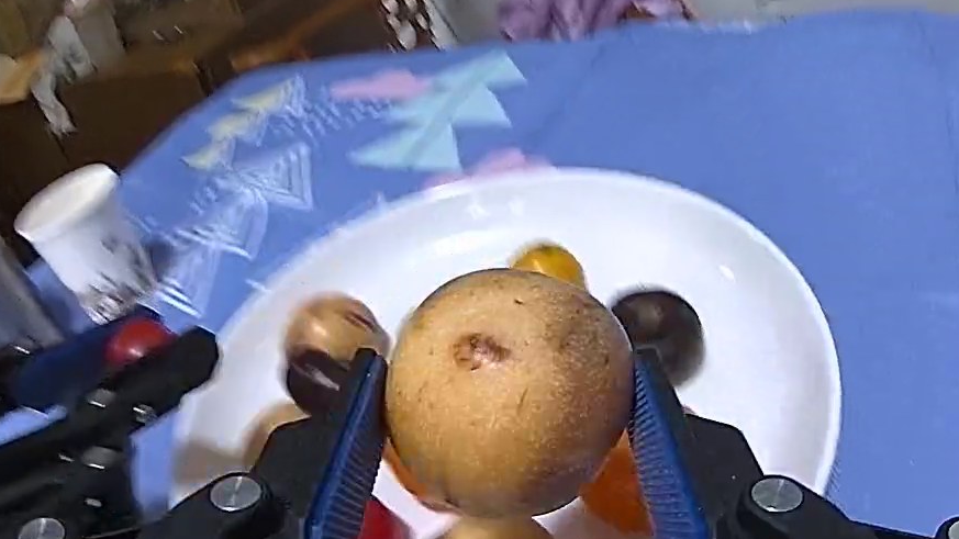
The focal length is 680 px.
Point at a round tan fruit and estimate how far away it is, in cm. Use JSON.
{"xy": [508, 395], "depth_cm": 9.9}
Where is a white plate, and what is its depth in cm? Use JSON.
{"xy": [636, 232], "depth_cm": 31.1}
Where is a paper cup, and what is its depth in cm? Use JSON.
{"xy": [80, 232], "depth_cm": 33.6}
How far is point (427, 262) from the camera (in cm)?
33.8
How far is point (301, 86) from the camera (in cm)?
59.8
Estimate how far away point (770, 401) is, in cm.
22.8
